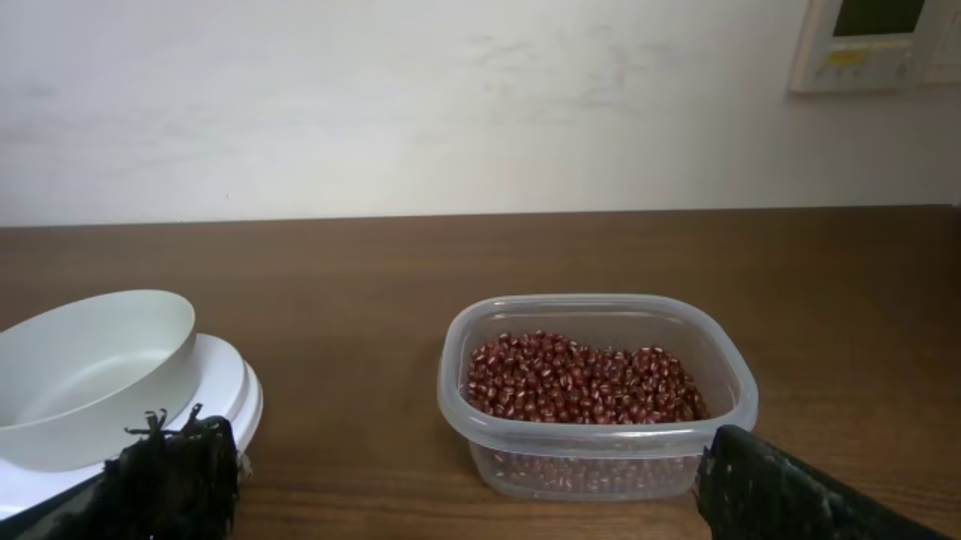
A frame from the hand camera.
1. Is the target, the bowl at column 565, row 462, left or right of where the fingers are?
Right
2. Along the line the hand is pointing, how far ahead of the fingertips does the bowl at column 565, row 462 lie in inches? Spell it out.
Four inches
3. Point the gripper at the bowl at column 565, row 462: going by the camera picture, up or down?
Down
